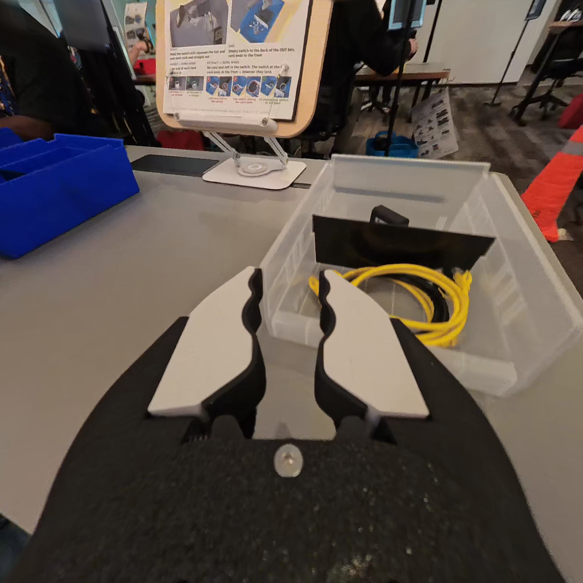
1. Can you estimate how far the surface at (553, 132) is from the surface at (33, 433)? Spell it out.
Four thousand five hundred five millimetres.
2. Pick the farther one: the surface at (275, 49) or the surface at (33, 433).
The surface at (275, 49).
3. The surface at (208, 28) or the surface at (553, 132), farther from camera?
The surface at (553, 132).
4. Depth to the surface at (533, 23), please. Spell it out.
Three thousand seven hundred seventeen millimetres.
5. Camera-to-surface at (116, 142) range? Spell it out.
Four hundred ninety-six millimetres.
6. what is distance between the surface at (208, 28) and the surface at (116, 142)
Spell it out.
Two hundred seventy-one millimetres.
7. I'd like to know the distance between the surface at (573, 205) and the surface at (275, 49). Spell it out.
Two thousand three hundred sixty-eight millimetres.
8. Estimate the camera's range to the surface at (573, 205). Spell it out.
One thousand six hundred ninety-four millimetres.
